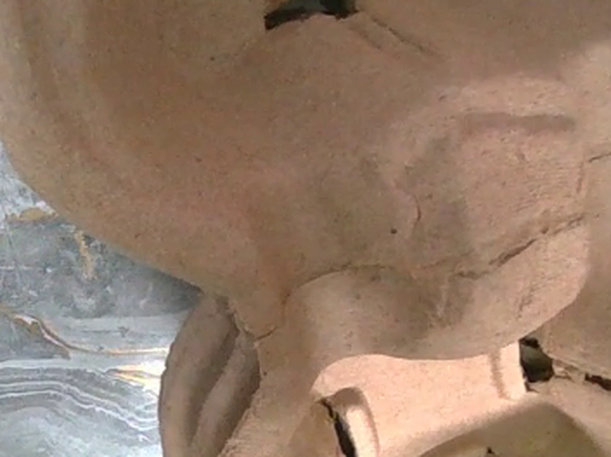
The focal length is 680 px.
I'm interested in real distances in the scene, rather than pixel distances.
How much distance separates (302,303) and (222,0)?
0.155 ft

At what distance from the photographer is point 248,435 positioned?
93mm

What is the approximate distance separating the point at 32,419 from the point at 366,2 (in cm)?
12.3

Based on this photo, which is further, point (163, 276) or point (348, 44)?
point (163, 276)

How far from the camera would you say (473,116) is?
0.320 ft

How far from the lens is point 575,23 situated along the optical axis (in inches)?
3.93

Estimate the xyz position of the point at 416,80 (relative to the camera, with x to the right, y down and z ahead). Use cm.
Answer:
(1.6, -2.1, 9.7)

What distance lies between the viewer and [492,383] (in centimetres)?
14.0

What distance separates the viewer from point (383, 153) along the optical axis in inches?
3.81

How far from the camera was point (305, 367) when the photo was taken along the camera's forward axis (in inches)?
3.84

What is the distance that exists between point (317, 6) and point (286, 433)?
0.07 m

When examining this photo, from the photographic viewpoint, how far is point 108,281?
0.15m

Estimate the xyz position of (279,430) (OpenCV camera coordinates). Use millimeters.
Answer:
(-4, 28, 94)

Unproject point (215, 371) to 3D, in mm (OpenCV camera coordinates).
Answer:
(-14, 23, 107)

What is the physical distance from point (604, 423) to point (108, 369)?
0.359 feet

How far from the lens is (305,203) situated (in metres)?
0.10

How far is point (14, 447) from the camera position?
161mm

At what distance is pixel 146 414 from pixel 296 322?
8.5 centimetres
